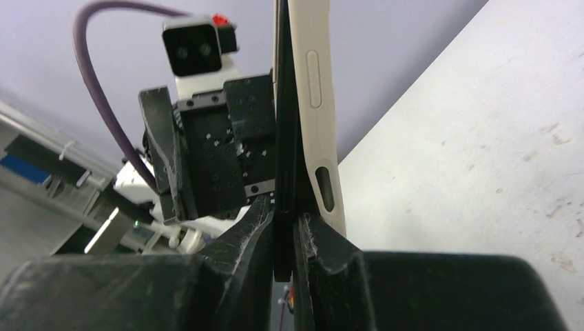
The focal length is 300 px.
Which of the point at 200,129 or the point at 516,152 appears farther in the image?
the point at 516,152

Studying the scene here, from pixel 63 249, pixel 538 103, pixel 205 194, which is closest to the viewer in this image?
pixel 205 194

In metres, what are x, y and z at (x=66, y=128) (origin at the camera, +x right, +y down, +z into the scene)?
(-0.524, -0.085, 0.693)

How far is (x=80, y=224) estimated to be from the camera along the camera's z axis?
288.5cm

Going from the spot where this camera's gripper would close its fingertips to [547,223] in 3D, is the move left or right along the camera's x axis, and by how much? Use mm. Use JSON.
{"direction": "right", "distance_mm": 247}

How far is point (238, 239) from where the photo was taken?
3.47 inches

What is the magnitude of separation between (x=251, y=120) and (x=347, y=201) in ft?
1.325

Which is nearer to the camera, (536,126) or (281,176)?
(281,176)

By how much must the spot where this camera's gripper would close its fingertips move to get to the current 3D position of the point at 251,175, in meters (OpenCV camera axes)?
(-0.027, -0.010, 0.089)

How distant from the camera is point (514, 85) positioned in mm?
406

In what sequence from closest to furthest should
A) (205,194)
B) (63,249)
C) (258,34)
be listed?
(205,194), (258,34), (63,249)

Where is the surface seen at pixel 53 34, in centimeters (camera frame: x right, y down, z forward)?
(-47.9, -26.4, 59.8)

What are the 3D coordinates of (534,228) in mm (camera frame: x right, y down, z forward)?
(237, 62, 286)

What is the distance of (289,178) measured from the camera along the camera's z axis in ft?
0.375

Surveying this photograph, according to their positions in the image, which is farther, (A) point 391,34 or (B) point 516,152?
(A) point 391,34

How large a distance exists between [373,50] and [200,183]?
57.0 centimetres

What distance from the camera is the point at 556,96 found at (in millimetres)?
346

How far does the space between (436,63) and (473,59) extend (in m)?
0.100

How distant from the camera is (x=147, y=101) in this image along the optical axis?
21.2 cm

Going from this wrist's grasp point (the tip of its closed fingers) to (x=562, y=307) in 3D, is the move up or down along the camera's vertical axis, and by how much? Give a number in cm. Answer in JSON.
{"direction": "down", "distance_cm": 9.6}

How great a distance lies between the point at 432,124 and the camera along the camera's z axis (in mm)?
509

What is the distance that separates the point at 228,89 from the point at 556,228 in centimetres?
31.8

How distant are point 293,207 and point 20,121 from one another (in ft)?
2.691

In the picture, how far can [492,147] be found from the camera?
38.0 cm

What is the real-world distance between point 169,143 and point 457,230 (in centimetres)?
33.4

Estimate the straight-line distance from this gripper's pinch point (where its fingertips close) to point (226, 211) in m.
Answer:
0.089

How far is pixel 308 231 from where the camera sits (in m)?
0.096
